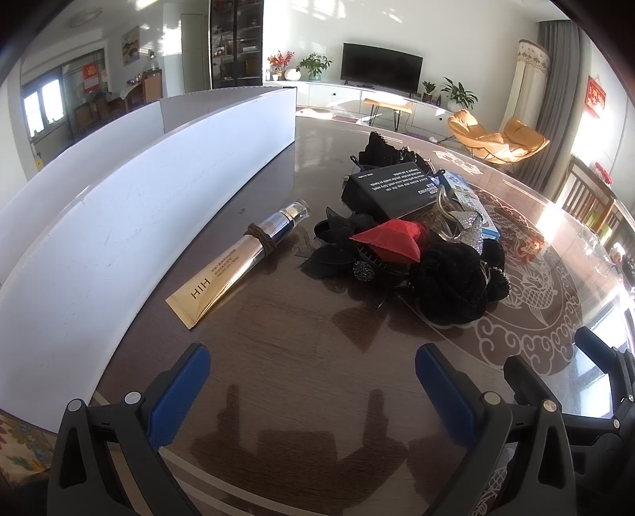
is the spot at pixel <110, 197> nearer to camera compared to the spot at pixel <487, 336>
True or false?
true
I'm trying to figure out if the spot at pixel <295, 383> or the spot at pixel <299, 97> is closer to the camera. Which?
the spot at pixel <295, 383>
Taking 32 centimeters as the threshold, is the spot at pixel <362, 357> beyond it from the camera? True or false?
false
